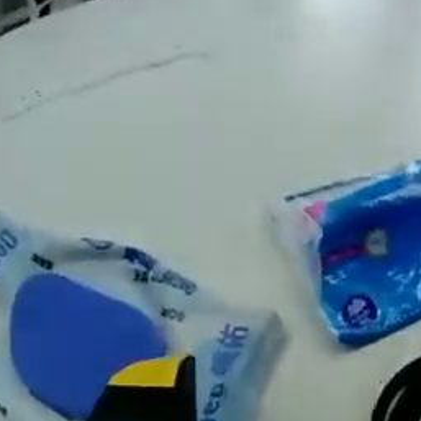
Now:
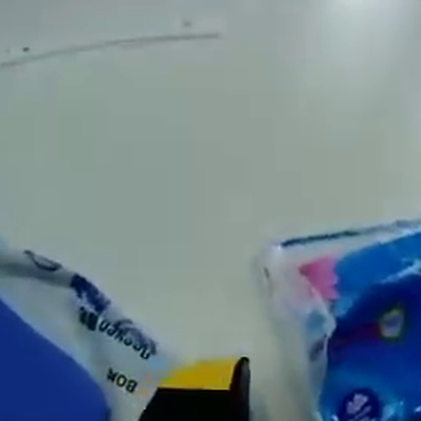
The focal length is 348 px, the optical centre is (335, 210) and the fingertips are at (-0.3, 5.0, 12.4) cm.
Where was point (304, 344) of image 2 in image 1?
[307, 267]
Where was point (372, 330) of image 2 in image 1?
[360, 249]
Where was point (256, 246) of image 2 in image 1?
[263, 202]
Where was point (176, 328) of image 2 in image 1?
[210, 269]
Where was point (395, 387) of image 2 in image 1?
[388, 292]
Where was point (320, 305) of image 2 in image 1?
[315, 236]
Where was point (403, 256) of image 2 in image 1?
[384, 194]
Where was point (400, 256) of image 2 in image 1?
[381, 194]
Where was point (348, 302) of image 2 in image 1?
[334, 227]
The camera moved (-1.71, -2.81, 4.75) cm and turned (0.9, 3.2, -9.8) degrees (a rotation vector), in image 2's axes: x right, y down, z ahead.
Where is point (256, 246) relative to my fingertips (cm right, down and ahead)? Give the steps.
In image 1: (263, 202)
Lens distortion: small
Without the rotation = (263, 202) rotated by (-0.9, -3.2, 9.8) degrees = (245, 193)
Parallax in y = 193 - 246 = -53 px
Pixels from centre = 193 - 210 = -17 px
Depth = (focal length * move down - pixels from centre * move ahead) / parallax = (348 * (-2.81) - (-17) * 4.75) / (-53) = (-977.88 - (-80.75)) / (-53) = -897.13 / (-53) = 16.9 cm
Right of the camera ~ -4.0 cm
Down from the camera ~ 1.8 cm
Offset = (right, down, depth) - fingertips = (-4.0, 1.8, 16.9) - (-0.3, 5.0, 12.4) = (-3.7, -3.2, 4.5) cm
If I closed now, would that point be between the fingertips? no
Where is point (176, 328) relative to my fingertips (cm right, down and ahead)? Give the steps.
In image 1: (210, 269)
Lens distortion: too large to triangulate
Estimated depth ~ 13.7 cm
Right of the camera ~ -7.1 cm
Down from the camera ~ 5.3 cm
Offset = (right, down, depth) - fingertips = (-7.1, 5.3, 13.7) - (-0.3, 5.0, 12.4) = (-6.8, 0.3, 1.3) cm
If I closed now, would that point be between the fingertips? no
